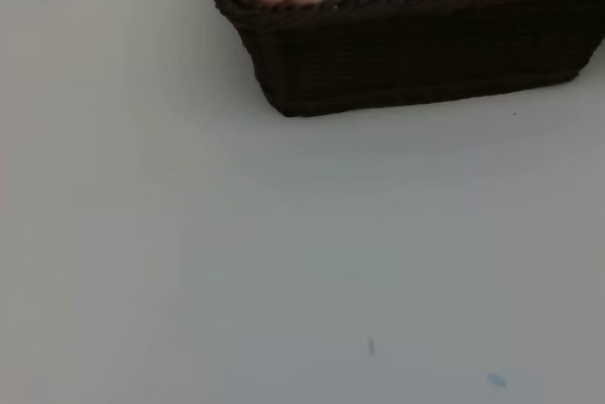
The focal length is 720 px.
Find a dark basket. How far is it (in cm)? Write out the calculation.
Location: (421, 54)
Edges: (247, 51), (593, 51)
Size in pixels = 593 - 247 = 346 px
True size ≈ 21.8 cm
Depth = focal length × true size / size in pixels = 720 × 21.8 / 346 = 45.4 cm
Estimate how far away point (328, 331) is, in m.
0.393
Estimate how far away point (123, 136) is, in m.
0.479
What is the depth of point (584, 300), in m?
0.404
